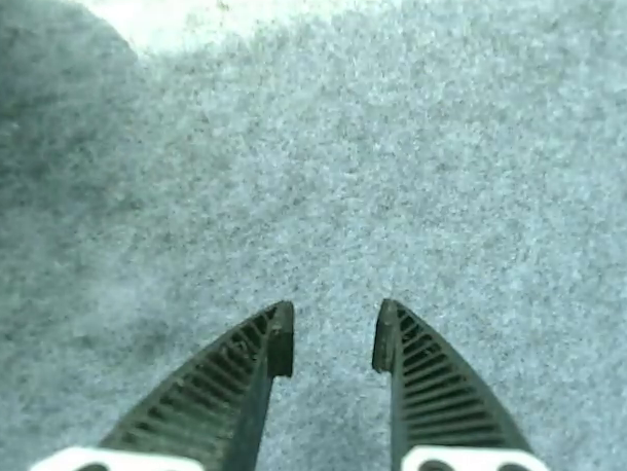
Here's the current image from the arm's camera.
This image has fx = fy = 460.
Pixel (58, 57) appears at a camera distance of 5.6 inches.
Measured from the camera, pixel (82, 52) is 5.6 inches away.
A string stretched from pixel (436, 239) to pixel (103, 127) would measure 4.2 inches.
